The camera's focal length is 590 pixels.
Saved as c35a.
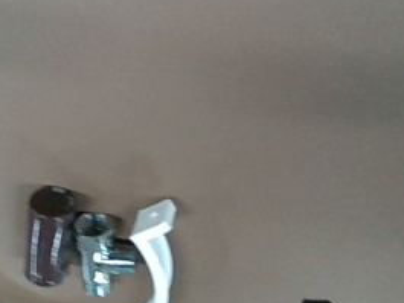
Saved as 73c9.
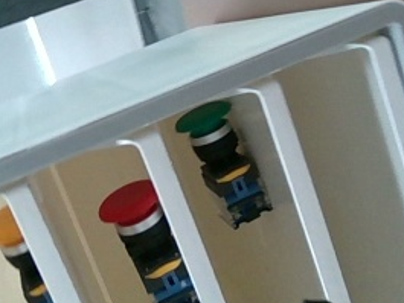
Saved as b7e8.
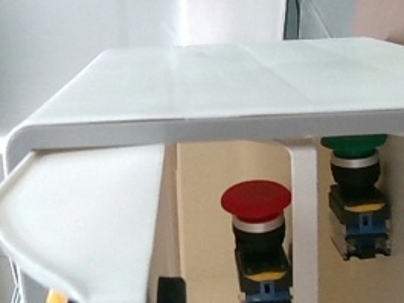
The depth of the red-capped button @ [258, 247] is 327mm.
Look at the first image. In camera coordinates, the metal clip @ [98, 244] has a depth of 372mm.
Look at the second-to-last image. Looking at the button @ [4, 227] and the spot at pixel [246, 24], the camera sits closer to the button @ [4, 227].
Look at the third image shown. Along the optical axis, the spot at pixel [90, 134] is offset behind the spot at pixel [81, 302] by 121mm.
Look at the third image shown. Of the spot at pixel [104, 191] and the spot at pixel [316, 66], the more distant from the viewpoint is the spot at pixel [316, 66].
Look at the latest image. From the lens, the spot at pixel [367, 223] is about 367mm away.
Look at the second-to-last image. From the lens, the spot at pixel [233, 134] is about 384mm away.
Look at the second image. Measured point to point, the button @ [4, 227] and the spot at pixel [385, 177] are 227mm apart.
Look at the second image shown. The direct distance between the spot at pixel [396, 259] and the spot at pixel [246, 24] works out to 206mm.
